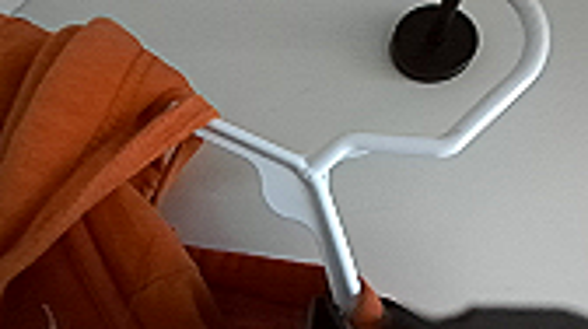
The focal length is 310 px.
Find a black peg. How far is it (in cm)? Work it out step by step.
Location: (432, 43)
Opposite edges: (394, 62), (469, 25)
Apparent span = sqrt((469 - 394)**2 + (62 - 25)**2) = 84 px
Actual span ~ 4.7 cm
Depth = focal length * actual span / apparent span = 310 * 4.7 / 84 = 17.3 cm
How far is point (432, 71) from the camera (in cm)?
17.8
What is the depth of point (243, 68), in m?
0.197
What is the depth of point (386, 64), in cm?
18.6
